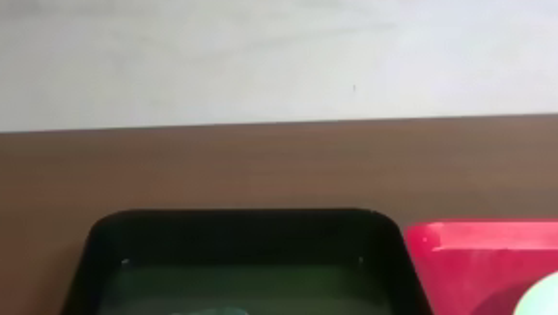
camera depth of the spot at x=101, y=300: 36.4 cm
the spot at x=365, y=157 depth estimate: 56.7 cm
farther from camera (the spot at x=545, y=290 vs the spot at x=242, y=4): The spot at x=242, y=4
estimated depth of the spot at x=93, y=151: 57.1 cm
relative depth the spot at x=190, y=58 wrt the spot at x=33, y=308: 23.1 cm
